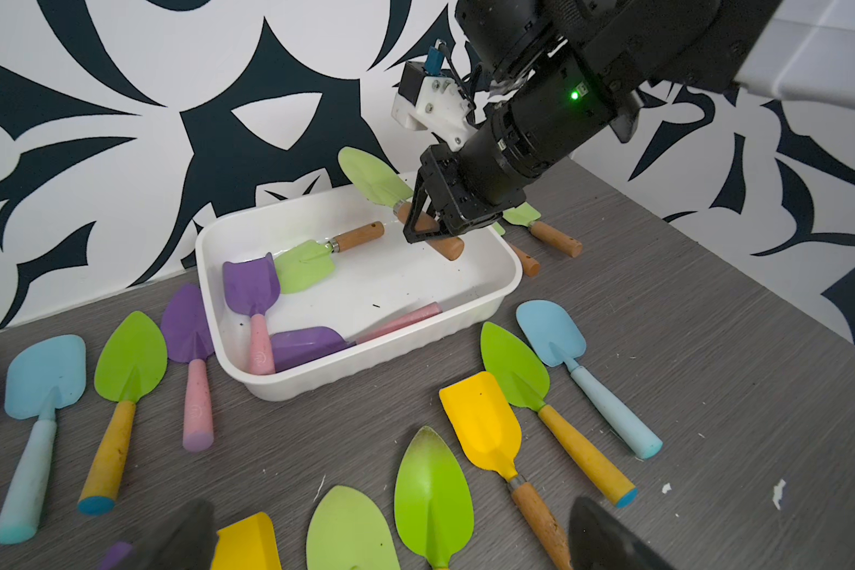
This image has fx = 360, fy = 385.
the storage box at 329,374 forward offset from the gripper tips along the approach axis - 24 cm
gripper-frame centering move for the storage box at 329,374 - 5 cm left and 13 cm down
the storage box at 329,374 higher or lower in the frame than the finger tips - higher
